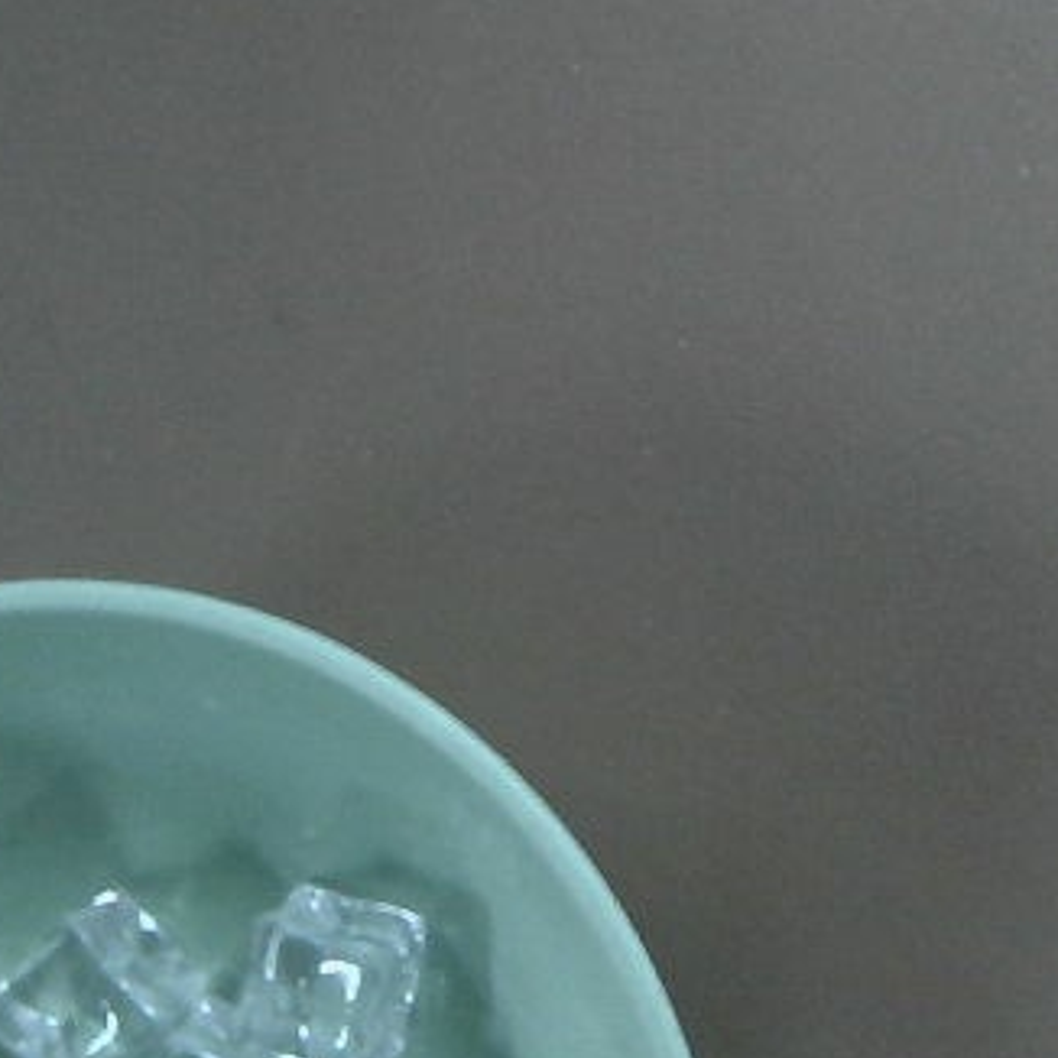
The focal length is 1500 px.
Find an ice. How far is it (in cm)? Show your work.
Pixel: (332, 975)
Endpoints: (253, 965), (410, 1004)
Size in the image = √((410 − 253)² + (1004 − 965)²) = 162 px
Physical size ≈ 2.1 cm
Depth = focal length × physical size ÷ size in the image = 1500 × 2.1 ÷ 162 = 19.4 cm
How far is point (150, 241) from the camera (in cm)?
21.4
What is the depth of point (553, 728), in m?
0.201
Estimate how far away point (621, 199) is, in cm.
20.9
